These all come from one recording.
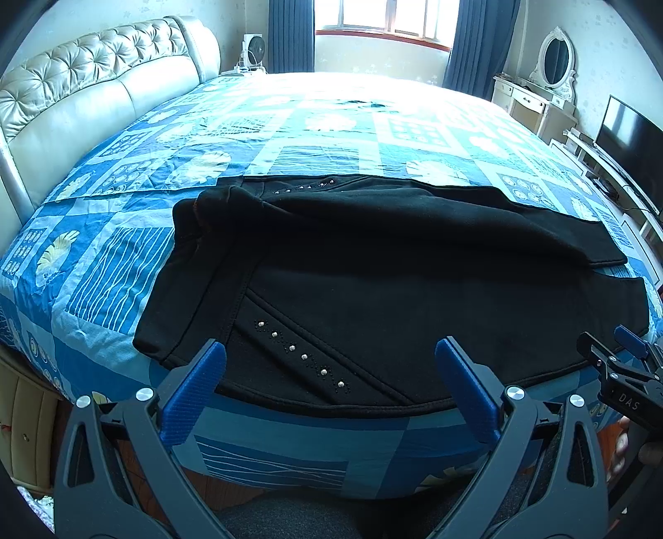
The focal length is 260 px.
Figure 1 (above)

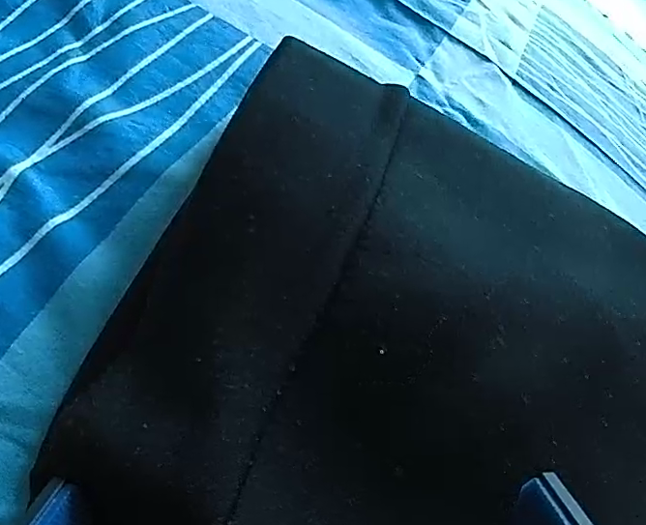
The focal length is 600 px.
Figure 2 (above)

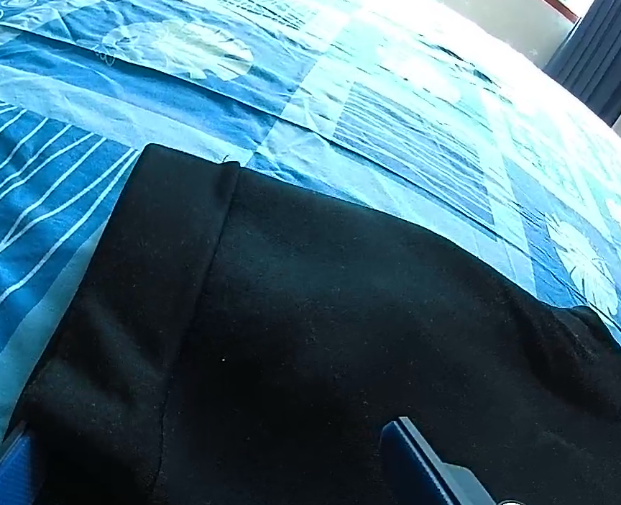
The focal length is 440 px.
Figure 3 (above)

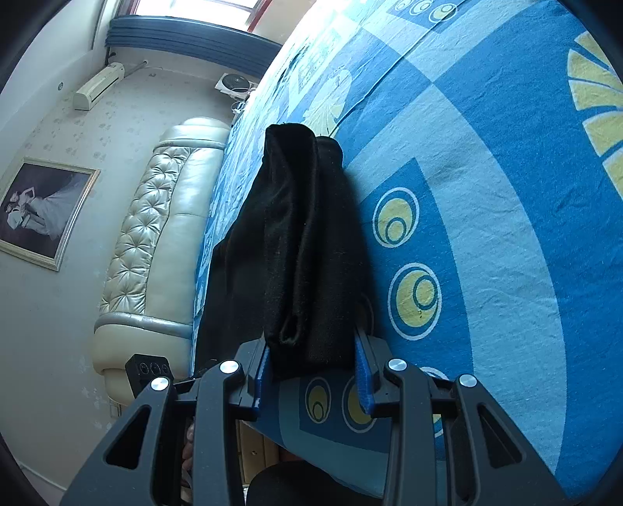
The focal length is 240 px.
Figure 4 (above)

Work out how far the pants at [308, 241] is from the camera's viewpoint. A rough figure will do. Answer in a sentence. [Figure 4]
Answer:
The pants at [308, 241] have a depth from the camera of 0.12 m.
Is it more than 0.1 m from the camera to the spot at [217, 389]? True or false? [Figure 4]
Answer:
False
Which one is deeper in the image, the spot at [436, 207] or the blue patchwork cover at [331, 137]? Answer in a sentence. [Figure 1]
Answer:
Between the blue patchwork cover at [331, 137] and the spot at [436, 207], the one lying at greater depth is the blue patchwork cover at [331, 137].
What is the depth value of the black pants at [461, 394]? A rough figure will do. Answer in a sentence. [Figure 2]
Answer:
The image puts the black pants at [461, 394] at a depth of 0.14 m.
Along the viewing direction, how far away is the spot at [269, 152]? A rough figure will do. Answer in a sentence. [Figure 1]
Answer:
Relative to the camera, the spot at [269, 152] sits at a depth of 0.43 m.
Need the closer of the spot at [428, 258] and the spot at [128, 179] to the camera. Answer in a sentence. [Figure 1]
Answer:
Of the spot at [428, 258] and the spot at [128, 179], the camera is closer to the spot at [428, 258].
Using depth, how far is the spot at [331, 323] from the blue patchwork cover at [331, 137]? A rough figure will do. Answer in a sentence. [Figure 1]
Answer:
From the spot at [331, 323] to the blue patchwork cover at [331, 137] it is 0.41 m.
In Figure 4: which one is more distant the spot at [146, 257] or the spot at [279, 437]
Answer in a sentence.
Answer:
Comparing the spot at [146, 257] with the spot at [279, 437], the object at greater depth is the spot at [146, 257].
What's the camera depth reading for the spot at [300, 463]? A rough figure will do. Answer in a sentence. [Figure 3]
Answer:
The spot at [300, 463] lies at roughly 0.12 m from the camera.
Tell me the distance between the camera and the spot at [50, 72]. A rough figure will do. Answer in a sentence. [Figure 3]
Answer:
From the lens, the spot at [50, 72] is about 0.25 m away.
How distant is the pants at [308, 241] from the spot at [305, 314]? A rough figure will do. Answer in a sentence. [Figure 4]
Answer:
The 3D distance between the spot at [305, 314] and the pants at [308, 241] comes to 0.04 m.
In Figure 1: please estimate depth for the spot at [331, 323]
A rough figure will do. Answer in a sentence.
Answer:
From the lens, the spot at [331, 323] is about 0.20 m away.
